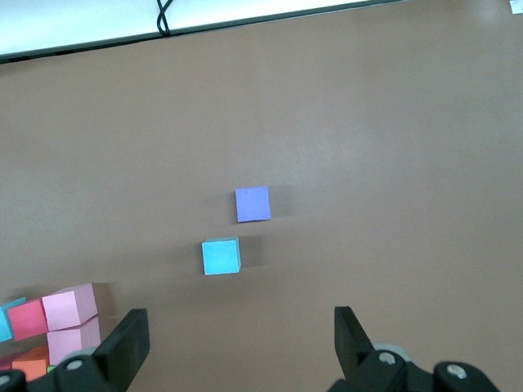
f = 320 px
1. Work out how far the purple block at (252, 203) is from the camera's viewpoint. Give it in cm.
Somewhere near 56.4 cm.
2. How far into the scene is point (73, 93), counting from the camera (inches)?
It's roughly 24.6 in from the lens.
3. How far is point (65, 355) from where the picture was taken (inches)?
22.1 in.
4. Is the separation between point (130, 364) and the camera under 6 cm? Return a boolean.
False
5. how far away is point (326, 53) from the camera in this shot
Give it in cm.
Estimated at 62.2 cm.
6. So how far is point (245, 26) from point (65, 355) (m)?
Straight line: 0.703 m.
